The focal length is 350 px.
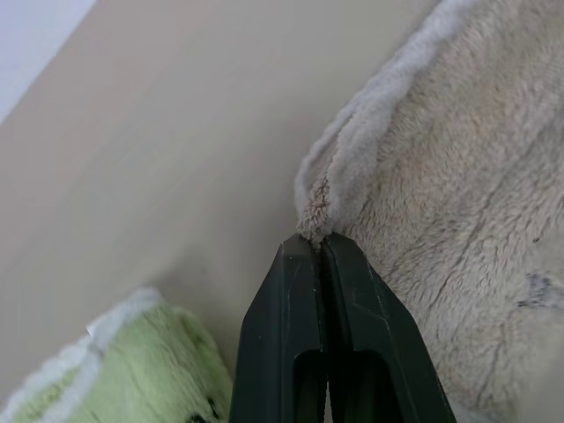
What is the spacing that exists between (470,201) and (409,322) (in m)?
0.050

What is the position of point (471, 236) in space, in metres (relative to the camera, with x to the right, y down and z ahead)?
(0.052, 0.006, 0.095)

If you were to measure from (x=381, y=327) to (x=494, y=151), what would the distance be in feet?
0.221

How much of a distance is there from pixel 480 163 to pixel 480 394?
2.42 inches

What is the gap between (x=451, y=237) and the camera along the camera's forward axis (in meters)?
0.096

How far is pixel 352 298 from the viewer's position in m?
0.066

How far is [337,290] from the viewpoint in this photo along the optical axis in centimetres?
6.8

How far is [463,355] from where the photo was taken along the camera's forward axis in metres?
0.090

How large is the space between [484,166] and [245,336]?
0.081 meters

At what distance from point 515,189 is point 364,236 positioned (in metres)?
0.044

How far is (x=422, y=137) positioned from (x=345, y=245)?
45 millimetres

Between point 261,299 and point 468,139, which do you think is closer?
point 261,299

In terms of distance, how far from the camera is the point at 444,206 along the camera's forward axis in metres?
0.098

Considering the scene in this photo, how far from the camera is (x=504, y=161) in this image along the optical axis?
0.097 metres

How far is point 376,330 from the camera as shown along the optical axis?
61 millimetres

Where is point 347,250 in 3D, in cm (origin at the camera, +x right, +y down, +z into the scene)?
(1.5, 0.8, 7.8)

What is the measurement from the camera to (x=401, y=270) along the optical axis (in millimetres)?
97

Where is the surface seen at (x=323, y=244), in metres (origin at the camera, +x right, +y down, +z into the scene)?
(0.010, 0.007, 0.083)

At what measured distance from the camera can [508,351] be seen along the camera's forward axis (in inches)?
3.47

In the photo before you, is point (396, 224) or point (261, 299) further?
point (396, 224)
